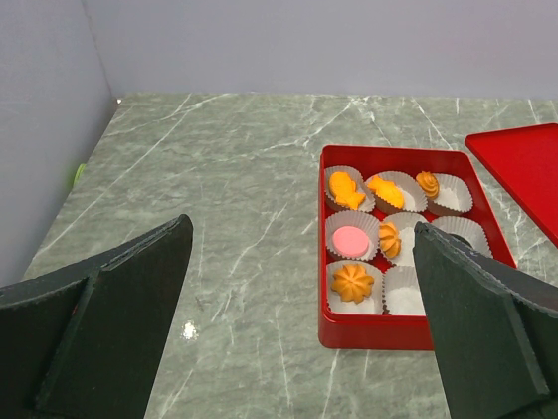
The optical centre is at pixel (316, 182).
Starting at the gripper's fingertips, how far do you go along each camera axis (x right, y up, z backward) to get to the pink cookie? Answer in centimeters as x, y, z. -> (4.7, -5.2, -32.6)
